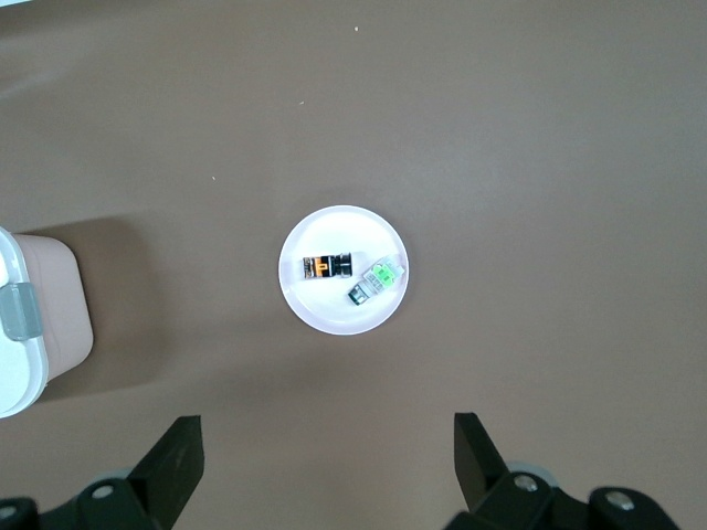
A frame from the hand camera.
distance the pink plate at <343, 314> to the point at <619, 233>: 413 millimeters
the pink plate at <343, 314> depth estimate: 623 millimeters
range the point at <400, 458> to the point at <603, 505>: 593 millimeters
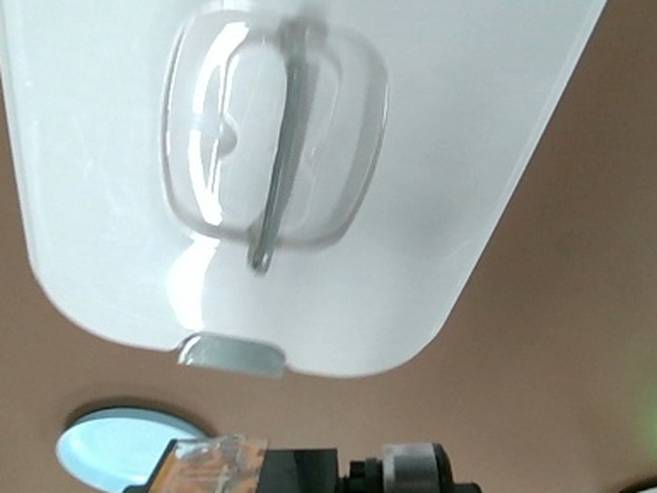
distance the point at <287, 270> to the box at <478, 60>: 149 millimeters
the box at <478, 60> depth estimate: 274 millimeters
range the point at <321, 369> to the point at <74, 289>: 154 millimeters
